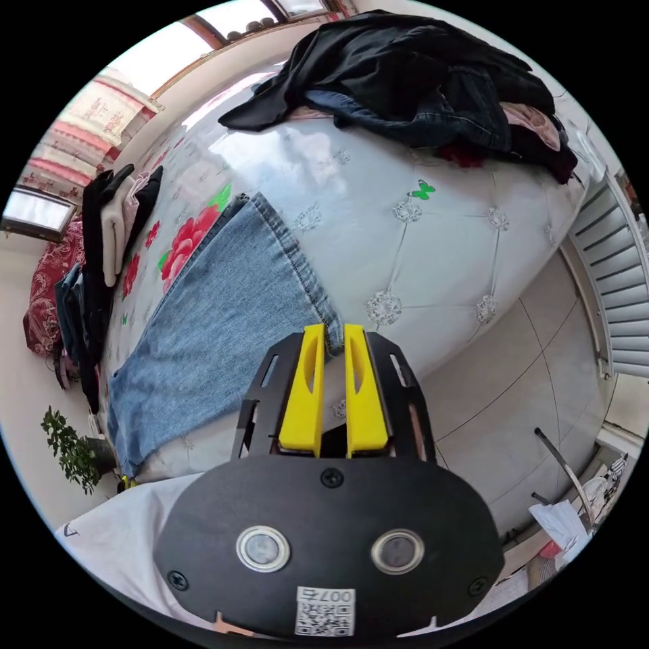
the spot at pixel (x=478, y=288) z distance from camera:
0.164 metres
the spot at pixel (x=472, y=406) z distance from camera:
0.851 metres
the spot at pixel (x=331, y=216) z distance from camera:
0.209 metres
